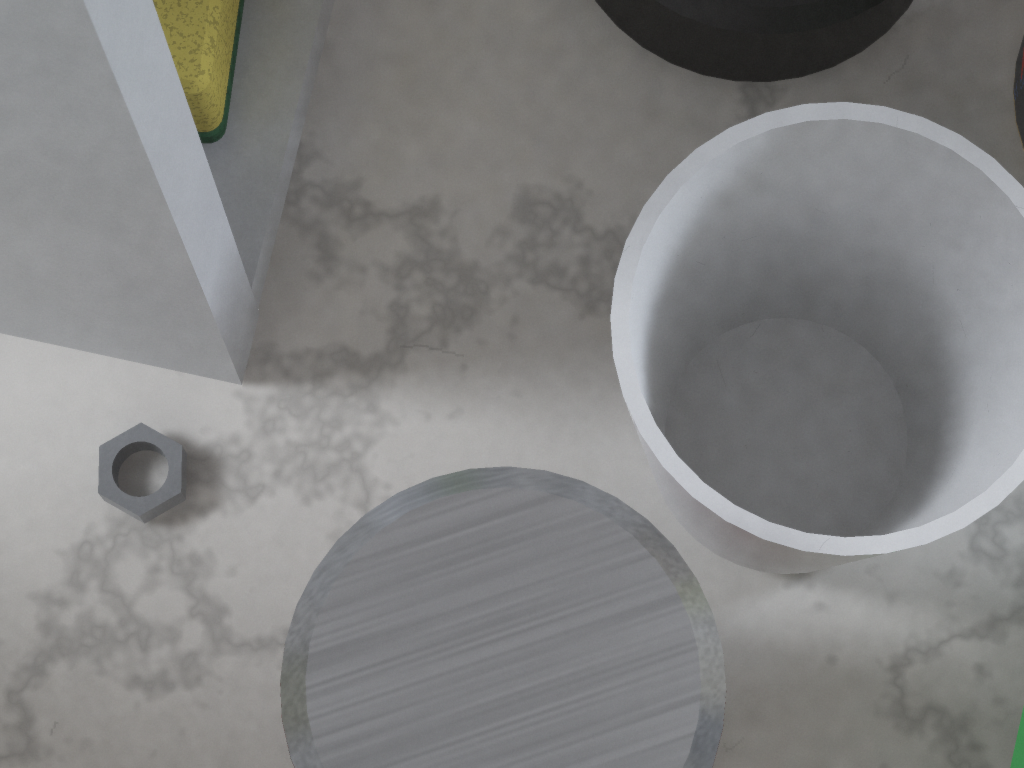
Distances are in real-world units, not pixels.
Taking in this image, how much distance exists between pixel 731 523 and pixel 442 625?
5.9 cm

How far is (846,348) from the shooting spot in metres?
0.515

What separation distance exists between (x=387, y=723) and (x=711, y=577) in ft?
0.463

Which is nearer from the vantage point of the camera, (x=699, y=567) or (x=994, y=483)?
(x=994, y=483)

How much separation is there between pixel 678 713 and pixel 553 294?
0.513 feet

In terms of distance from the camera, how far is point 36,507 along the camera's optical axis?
1.675 feet

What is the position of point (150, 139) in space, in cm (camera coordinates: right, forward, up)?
(-5.2, 37.5, 3.5)

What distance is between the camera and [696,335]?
19.85 inches

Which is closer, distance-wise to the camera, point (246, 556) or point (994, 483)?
point (994, 483)

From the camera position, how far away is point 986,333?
461 millimetres

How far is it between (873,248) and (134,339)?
5.54 inches

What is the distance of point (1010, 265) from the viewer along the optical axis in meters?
0.443

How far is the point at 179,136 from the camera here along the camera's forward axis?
396mm

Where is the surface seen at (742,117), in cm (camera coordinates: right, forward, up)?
(4.7, 53.0, 5.4)

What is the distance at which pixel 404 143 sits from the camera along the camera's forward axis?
1.733ft

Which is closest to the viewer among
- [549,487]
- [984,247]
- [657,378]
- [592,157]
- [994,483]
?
[549,487]

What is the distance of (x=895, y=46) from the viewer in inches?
21.01

